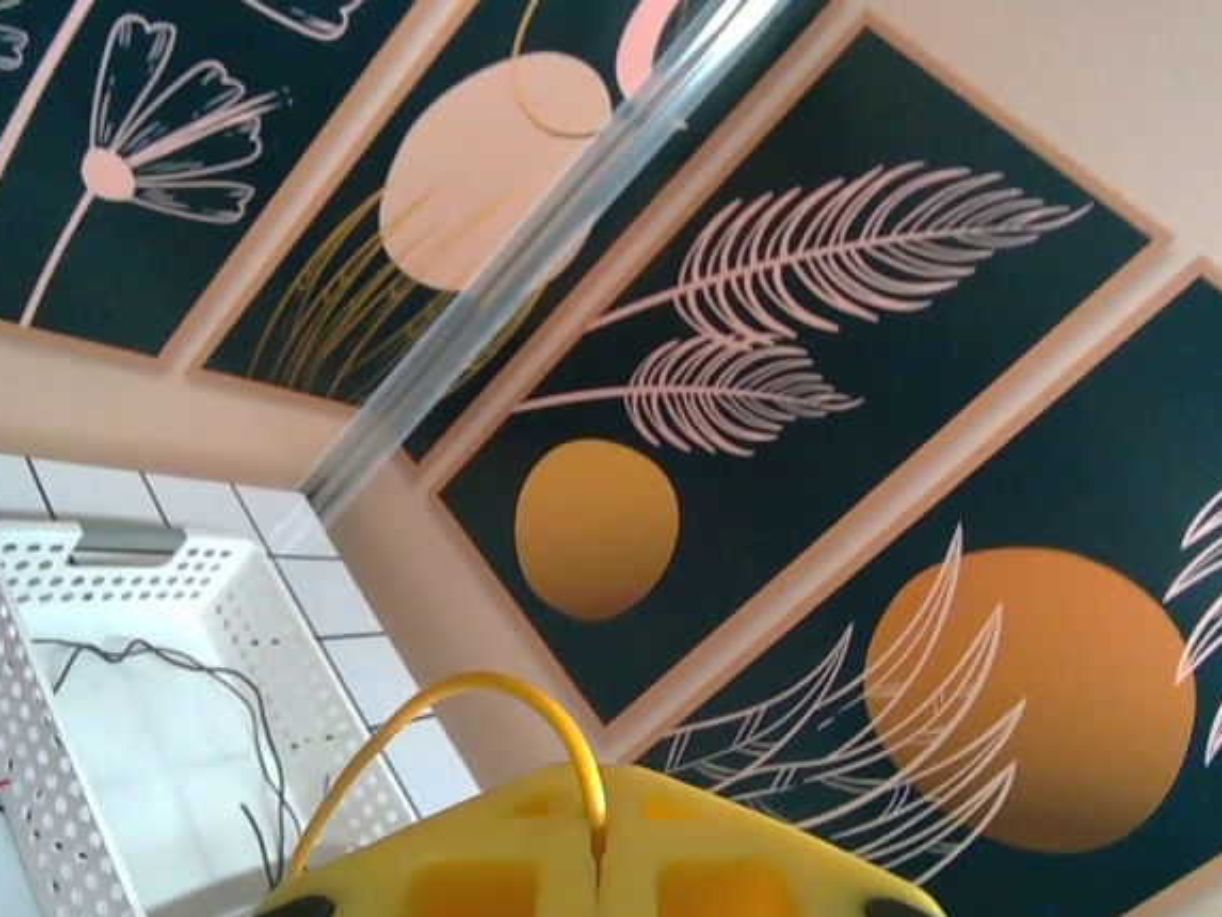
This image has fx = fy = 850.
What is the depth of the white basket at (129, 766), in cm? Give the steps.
Real span ≈ 21.5 cm
Edge pixels: (2, 795), (330, 669)
Apparent span = √((330 − 2)² + (795 − 669)²) = 351 px
Distance = focal length × real span / apparent span = 850 × 21.5 / 351 = 52.1 cm
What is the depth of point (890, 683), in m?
0.695
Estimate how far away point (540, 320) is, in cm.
87.5
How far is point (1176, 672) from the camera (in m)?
0.603
